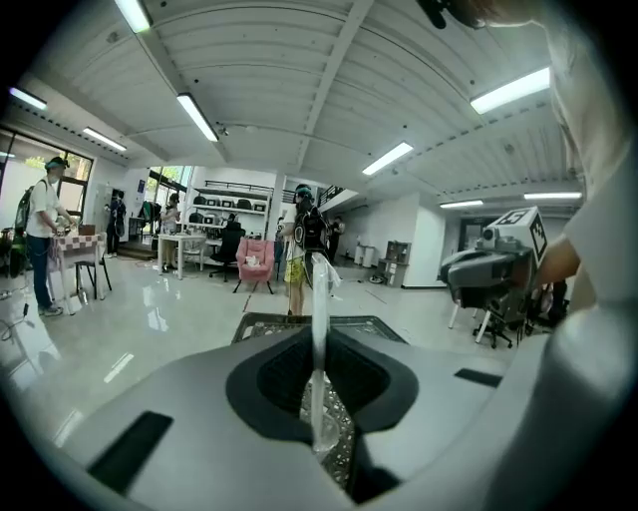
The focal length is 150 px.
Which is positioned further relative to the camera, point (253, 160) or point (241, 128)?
point (253, 160)

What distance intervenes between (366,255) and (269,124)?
4749 millimetres

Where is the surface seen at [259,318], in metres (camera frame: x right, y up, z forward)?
(-0.245, -0.266, 0.576)

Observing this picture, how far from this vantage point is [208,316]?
148.5 centimetres

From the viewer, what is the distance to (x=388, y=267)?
4.361 metres

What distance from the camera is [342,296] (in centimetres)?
284.7

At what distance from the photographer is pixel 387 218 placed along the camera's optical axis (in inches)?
192.86

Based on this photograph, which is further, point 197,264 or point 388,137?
point 197,264

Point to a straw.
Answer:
[319, 309]

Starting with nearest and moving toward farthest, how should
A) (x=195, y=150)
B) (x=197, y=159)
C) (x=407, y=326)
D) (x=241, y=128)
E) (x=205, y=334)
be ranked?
(x=205, y=334), (x=407, y=326), (x=241, y=128), (x=195, y=150), (x=197, y=159)

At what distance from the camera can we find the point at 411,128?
1665mm

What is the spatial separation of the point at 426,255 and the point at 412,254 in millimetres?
600

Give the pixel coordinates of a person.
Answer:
(300,249)

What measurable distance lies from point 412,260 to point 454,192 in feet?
7.539

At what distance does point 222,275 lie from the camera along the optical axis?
112.37 inches

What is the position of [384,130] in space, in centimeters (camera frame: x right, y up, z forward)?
(105.3, 200.0, 188.8)

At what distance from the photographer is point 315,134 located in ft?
7.529

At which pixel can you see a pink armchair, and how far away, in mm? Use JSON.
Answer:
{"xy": [255, 264], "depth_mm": 2431}

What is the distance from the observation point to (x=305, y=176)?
3760 mm

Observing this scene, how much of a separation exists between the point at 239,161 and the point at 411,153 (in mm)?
4021
